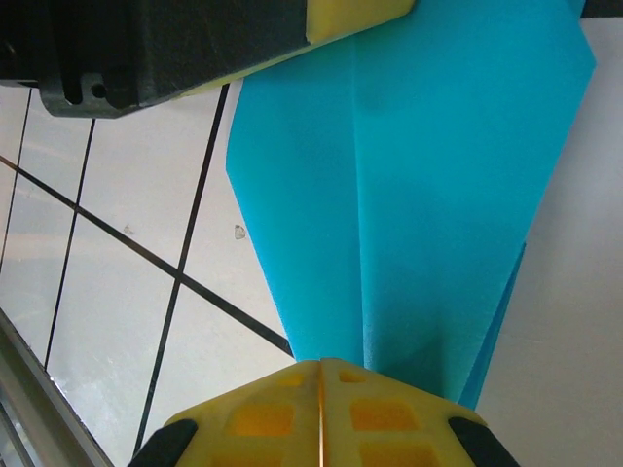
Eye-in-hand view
Guess how far the paper @ (438, 175) is from the lens. [cm] A rough figure will do.
Answer: 9 cm
Guess how far the surface at (155, 400) is from the lens. [cm] A rough figure will do.
Answer: 16 cm
Guess how far the surface at (132, 411) is from the lens. [cm] A rough figure will do.
Answer: 17 cm
Guess how far the surface at (241, 344) is from the lens. [cm] A rough figure will do.
Answer: 13 cm
